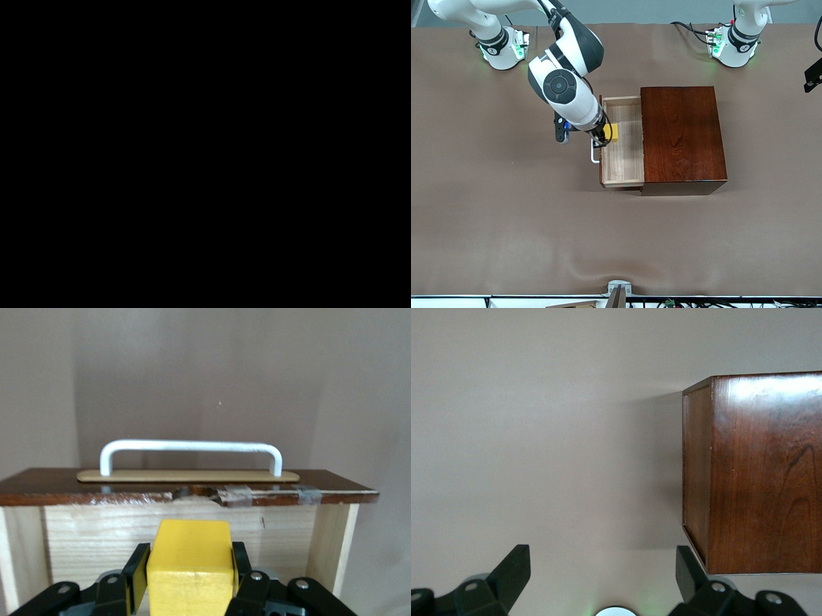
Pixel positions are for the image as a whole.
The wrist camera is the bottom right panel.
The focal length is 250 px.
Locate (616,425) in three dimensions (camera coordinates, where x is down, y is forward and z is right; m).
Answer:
(-0.096, 0.611, -0.004)

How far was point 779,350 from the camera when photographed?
568 mm

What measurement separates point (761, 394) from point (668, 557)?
46.5 cm

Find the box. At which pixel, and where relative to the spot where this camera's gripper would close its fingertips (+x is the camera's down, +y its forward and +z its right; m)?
(750, 475), offset (-0.045, 0.243, 0.228)

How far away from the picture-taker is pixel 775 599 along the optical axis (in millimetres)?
95

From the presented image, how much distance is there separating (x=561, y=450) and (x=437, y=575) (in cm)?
51.4

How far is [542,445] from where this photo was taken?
626 millimetres

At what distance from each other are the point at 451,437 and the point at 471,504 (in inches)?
7.19

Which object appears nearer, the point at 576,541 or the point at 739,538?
the point at 739,538

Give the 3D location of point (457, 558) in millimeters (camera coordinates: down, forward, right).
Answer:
(262, 688, -451)

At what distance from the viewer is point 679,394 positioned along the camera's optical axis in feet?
1.946

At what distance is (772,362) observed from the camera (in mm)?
573

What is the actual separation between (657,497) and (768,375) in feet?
1.194

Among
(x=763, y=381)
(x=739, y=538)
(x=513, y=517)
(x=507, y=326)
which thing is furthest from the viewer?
(x=513, y=517)

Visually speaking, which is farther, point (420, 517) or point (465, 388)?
point (420, 517)

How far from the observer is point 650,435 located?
0.612 m

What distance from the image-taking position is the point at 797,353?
568mm

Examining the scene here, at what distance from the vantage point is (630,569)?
67.8 cm
